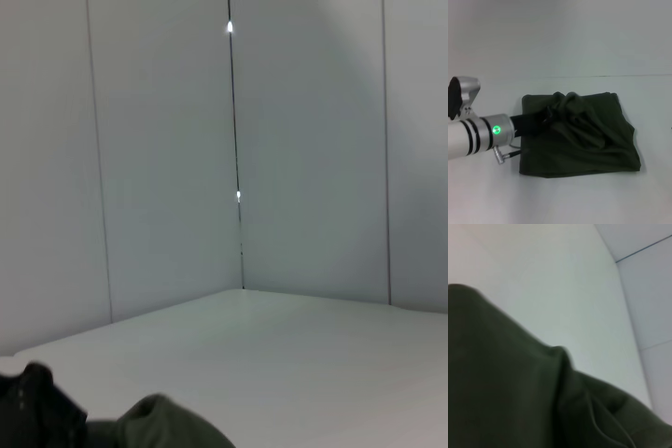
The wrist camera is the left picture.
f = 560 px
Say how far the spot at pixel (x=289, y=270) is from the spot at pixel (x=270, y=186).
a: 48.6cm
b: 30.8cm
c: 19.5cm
c
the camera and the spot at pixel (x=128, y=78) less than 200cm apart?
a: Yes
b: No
a
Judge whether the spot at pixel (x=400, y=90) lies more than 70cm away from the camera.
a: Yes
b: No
a
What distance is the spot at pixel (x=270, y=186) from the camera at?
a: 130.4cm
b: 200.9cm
a
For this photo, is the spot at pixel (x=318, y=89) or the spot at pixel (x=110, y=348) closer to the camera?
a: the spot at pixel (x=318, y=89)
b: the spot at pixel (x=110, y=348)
b
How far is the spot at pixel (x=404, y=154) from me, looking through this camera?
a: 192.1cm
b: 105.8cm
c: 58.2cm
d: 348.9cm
b
